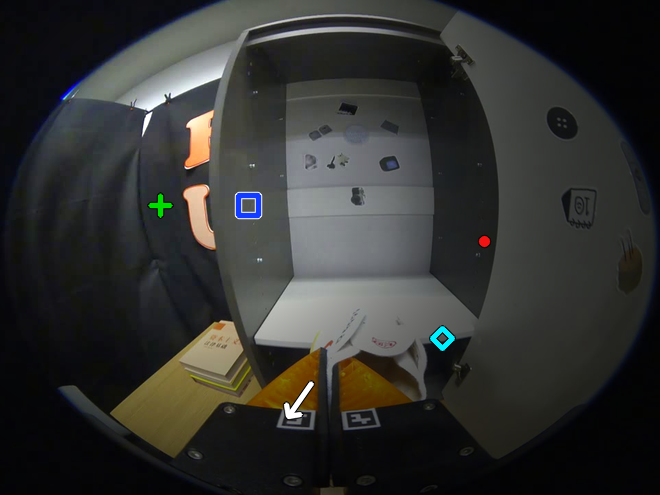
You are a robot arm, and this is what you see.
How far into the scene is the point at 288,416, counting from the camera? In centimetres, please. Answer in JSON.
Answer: {"answer_cm": 5.9}
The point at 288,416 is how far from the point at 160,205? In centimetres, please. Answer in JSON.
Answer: {"answer_cm": 107.8}
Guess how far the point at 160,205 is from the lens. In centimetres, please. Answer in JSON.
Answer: {"answer_cm": 78.5}
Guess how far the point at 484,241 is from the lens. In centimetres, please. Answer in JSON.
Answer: {"answer_cm": 27.3}
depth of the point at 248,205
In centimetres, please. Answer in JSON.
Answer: {"answer_cm": 30.6}
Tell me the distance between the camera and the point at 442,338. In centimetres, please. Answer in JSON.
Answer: {"answer_cm": 26.6}
